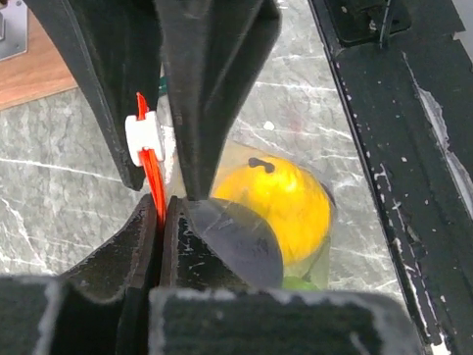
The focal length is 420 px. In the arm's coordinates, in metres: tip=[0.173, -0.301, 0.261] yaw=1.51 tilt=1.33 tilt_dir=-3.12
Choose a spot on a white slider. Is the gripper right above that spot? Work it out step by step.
White slider: pixel (143, 137)
Going straight down, the gripper lands at: (260, 294)
Offset right in the image ≈ -0.005 m
Offset up in the image ≈ 0.023 m
Image right, in the arm's axes = (cos(yaw), sin(yaw)) = (cos(1.51), sin(1.51)) = (0.061, 0.998)
Image up, in the arm's axes = (-sin(yaw), cos(yaw)) = (-0.998, 0.061)
Move = offset right × image right + offset up × image up = -0.005 × (0.061, 0.998) + 0.023 × (-0.998, 0.061) = (-0.023, -0.004) m
Target = tip + move = (0.173, -0.301) + (-0.023, -0.004) = (0.150, -0.305) m
Distance to move = √((-0.023)² + (-0.004)²) = 0.023 m
Lined up (within 0.02 m)? 0.023 ≥ 0.02, so no
